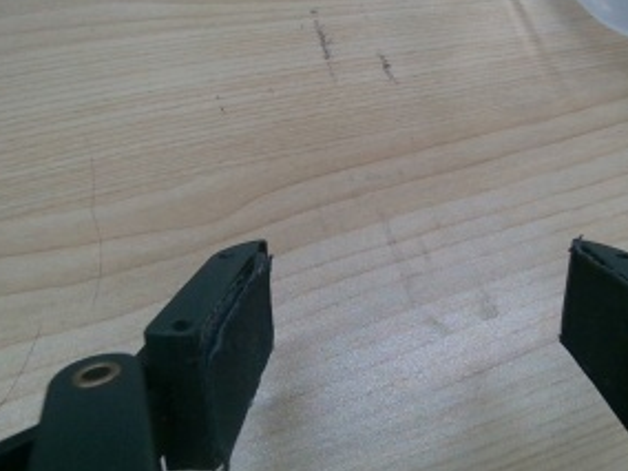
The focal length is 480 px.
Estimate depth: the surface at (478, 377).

roughly 4.8 inches

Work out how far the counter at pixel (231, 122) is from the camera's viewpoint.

roughly 6.6 inches

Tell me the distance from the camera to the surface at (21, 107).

roughly 6.9 inches

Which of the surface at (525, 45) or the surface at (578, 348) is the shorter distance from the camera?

the surface at (578, 348)

